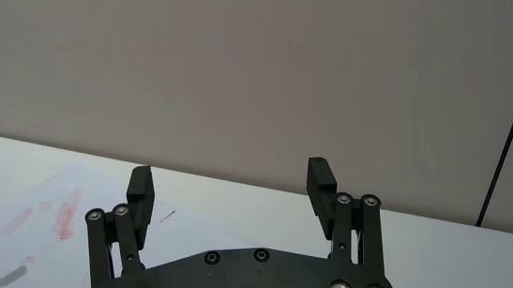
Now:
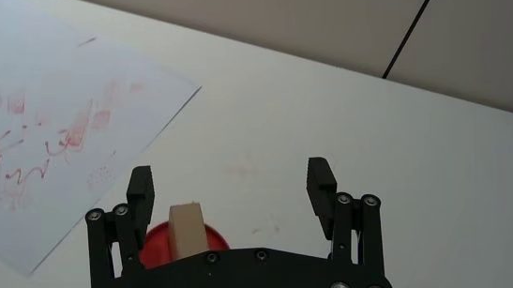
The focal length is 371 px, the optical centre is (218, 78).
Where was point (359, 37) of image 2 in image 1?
[441, 188]
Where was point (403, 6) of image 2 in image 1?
[482, 155]
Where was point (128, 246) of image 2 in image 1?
on the gripper
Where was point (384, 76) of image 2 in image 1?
[478, 225]
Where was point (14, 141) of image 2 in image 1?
out of view
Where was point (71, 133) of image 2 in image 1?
out of view
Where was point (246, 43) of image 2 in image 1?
hidden
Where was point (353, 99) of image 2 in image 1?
[451, 261]
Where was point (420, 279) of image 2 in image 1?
out of view
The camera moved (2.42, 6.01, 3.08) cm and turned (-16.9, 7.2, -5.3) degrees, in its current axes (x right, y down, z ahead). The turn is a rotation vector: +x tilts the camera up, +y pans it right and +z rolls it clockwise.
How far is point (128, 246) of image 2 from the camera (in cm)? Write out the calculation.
In image 1: it moves with the camera, so can't triangulate
Depth ≈ 13.3 cm
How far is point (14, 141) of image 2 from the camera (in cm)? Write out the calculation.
In image 1: out of view, so can't triangulate
Depth ≈ 29.7 cm
